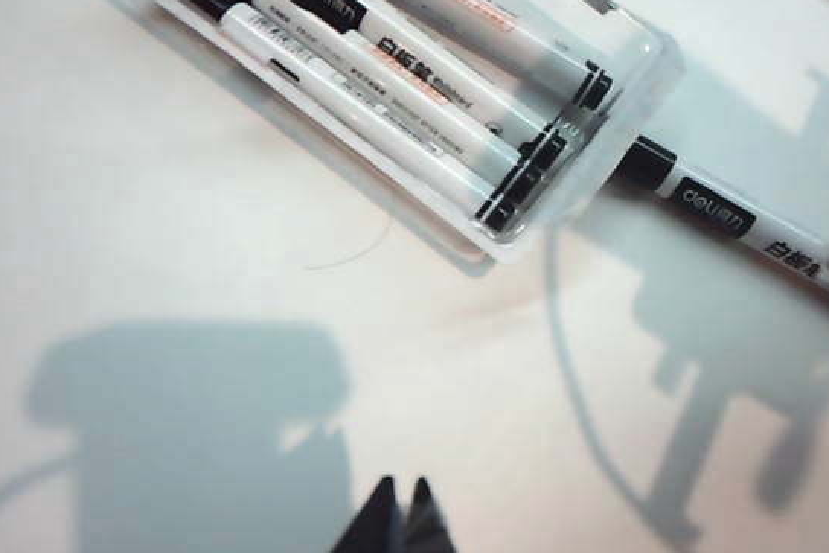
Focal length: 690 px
The image puts the packaging box at (640, 40) at a depth of 26.2 cm.
The lateral move that lines the hand up with the packaging box at (640, 40) is 7.2 cm to the right.
